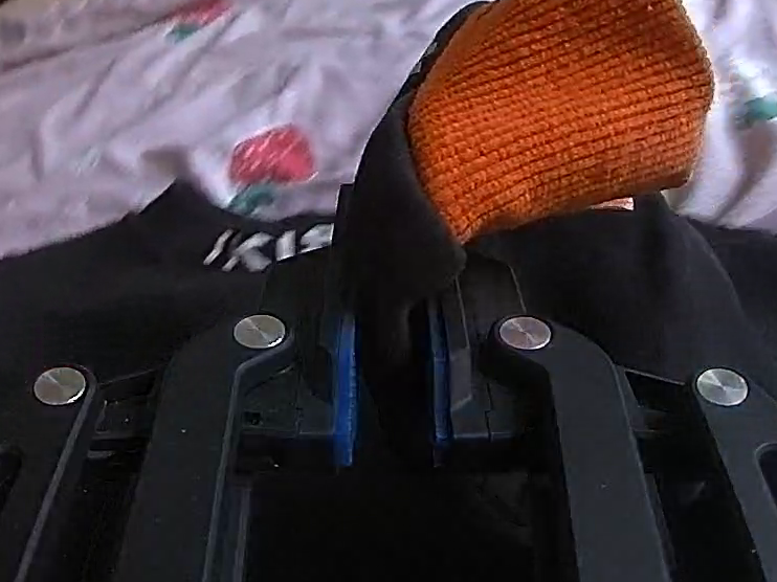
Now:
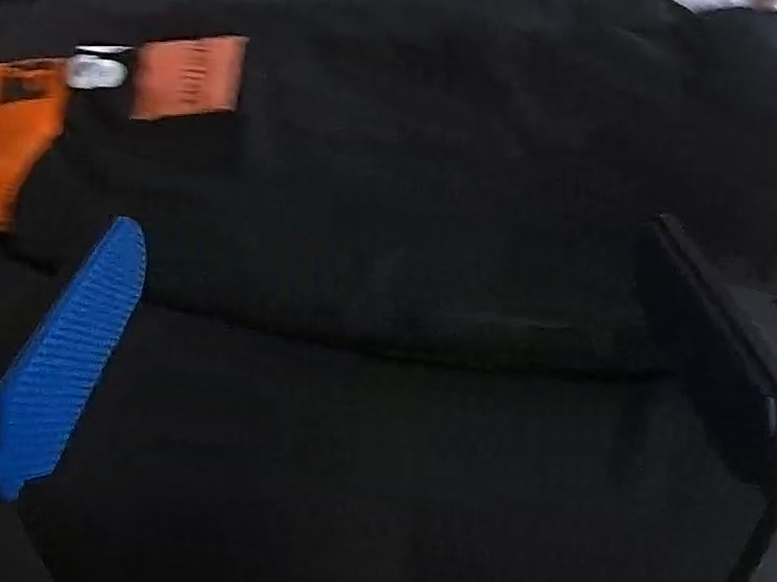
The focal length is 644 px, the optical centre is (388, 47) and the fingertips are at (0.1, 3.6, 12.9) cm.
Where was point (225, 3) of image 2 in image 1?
[154, 294]
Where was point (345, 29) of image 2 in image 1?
[264, 310]
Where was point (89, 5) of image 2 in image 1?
[34, 303]
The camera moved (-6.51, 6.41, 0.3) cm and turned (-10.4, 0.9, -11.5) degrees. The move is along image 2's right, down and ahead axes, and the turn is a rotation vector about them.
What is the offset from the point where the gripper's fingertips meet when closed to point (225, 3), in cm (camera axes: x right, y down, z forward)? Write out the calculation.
Match in image 1: (154, 294)
Lens distortion: too large to triangulate
Depth by eye: about 29.3 cm
Right of the camera: about -7.6 cm
Down from the camera: about -2.0 cm
Offset = (right, down, depth) - fingertips = (-7.6, -2.0, 29.3) - (0.1, 3.6, 12.9) = (-7.7, -5.6, 16.4) cm
Between the fingers? no
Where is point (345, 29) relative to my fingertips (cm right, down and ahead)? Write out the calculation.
Match in image 1: (264, 310)
Lens distortion: too large to triangulate
Depth by eye: about 27.4 cm
Right of the camera = (x - centre x) * depth / focal length = (345 - 388) * 27.4 / 644 = -1.8 cm
Down from the camera = (y - centre y) * depth / focal length = (29 - 47) * 27.4 / 644 = -0.8 cm
Offset = (right, down, depth) - fingertips = (-1.8, -0.8, 27.4) - (0.1, 3.6, 12.9) = (-1.9, -4.4, 14.5) cm
Between the fingers? no
